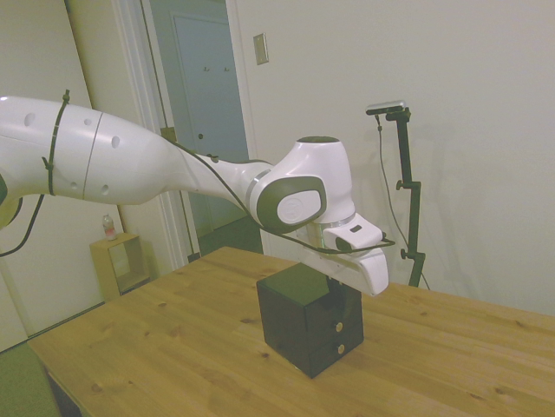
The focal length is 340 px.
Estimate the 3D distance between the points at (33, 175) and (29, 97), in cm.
8.7
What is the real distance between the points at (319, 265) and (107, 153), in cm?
40.6
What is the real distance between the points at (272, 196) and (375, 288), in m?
0.219
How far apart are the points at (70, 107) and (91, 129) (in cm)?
3.9
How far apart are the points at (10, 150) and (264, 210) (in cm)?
29.2
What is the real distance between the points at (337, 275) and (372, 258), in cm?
9.3
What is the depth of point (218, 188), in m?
0.567
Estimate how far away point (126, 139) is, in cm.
38.6
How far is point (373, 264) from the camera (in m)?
0.524
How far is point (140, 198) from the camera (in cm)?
41.9
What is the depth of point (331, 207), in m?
0.534
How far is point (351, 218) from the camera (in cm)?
55.2
